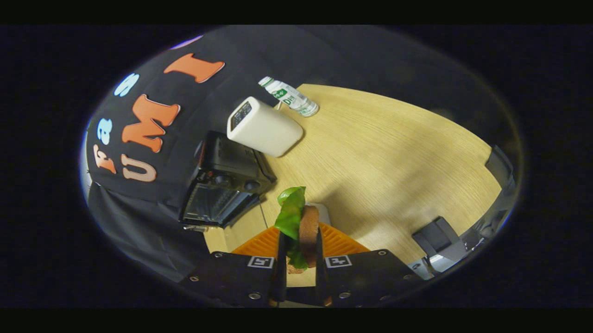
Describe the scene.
A gripper with dark mounts and orange fingers reaches over a light wooden table, with something green and leafy between its fingers. On the table are a black toaster oven, a white appliance and a white and green container. Behind them is a black cloth with colourful letters on it.
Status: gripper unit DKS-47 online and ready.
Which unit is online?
The unit online is DKS-47.
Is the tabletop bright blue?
No, it's light wood.
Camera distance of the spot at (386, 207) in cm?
19.8 centimetres
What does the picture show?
A wide-angle view of a gripper over a wooden table with a black toaster oven, a white appliance and a white and green container.
